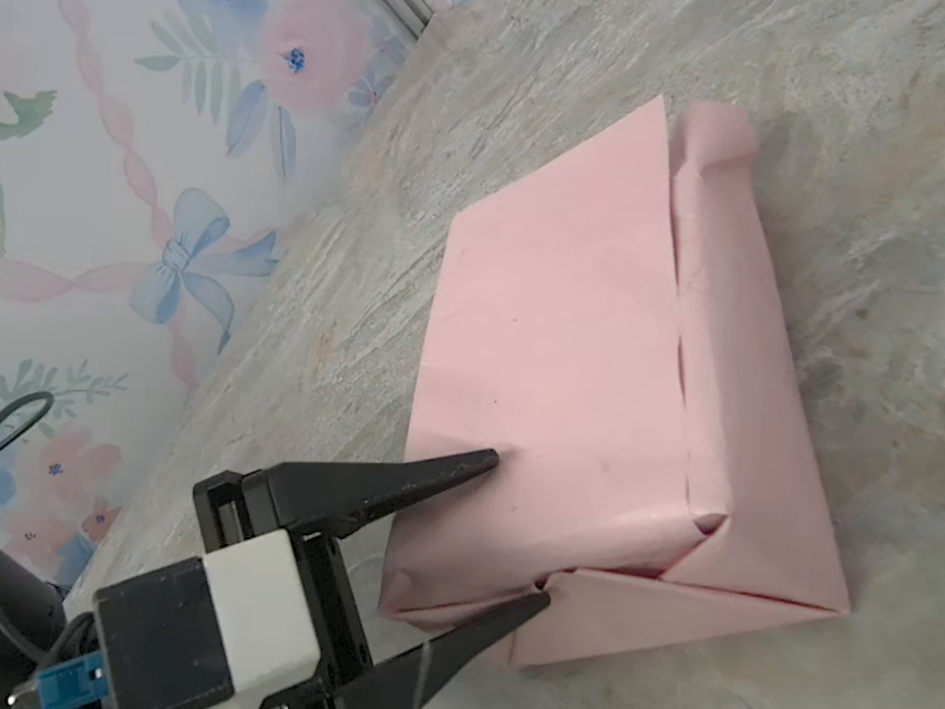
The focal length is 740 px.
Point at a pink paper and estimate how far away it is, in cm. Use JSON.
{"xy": [608, 337], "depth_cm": 26.1}
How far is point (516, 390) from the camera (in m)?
0.283
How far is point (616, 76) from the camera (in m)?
0.510
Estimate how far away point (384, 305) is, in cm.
57.0
